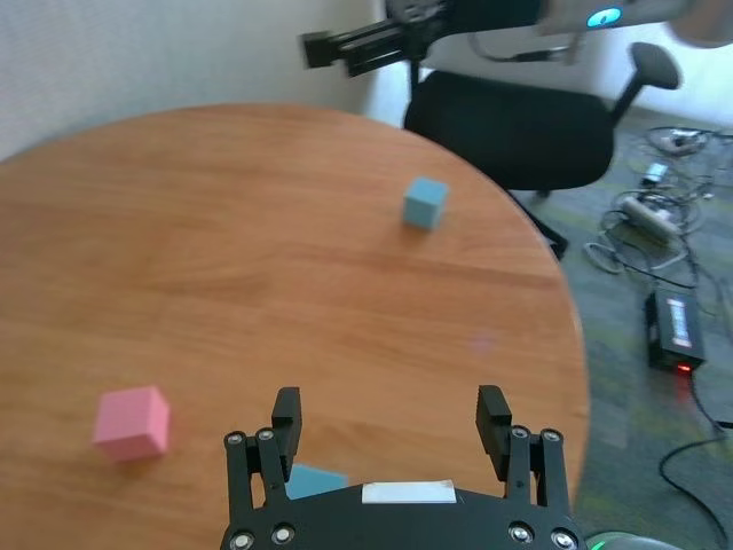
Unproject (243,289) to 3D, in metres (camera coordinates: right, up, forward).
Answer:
(-0.094, -0.008, 0.358)

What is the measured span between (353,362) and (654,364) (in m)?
1.15

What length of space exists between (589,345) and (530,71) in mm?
774

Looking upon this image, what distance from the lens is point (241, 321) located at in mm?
337

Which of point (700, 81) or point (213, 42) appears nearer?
point (213, 42)

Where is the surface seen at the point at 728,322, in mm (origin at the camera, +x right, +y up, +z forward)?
(1040, -121, 1259)

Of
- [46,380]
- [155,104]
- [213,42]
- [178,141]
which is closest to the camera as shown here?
[46,380]

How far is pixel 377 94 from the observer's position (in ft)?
4.58

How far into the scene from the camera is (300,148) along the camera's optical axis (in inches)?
19.30

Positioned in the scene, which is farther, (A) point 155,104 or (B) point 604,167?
(B) point 604,167

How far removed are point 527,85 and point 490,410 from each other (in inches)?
53.00

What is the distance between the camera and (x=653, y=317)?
1.22 meters

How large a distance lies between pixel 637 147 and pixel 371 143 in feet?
5.97

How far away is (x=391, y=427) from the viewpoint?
284 mm

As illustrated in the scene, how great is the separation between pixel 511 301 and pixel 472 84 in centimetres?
110.9

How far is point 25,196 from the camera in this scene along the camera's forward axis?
0.43m

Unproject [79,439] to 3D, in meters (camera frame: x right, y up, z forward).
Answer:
(-0.175, -0.099, 0.276)

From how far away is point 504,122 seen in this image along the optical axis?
114.6 centimetres

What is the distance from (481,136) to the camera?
1097 mm

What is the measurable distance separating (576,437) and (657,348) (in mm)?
1072

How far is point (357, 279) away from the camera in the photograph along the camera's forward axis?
1.203 feet

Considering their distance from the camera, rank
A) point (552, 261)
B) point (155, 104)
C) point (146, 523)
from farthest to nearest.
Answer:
1. point (155, 104)
2. point (552, 261)
3. point (146, 523)

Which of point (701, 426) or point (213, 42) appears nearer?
point (213, 42)
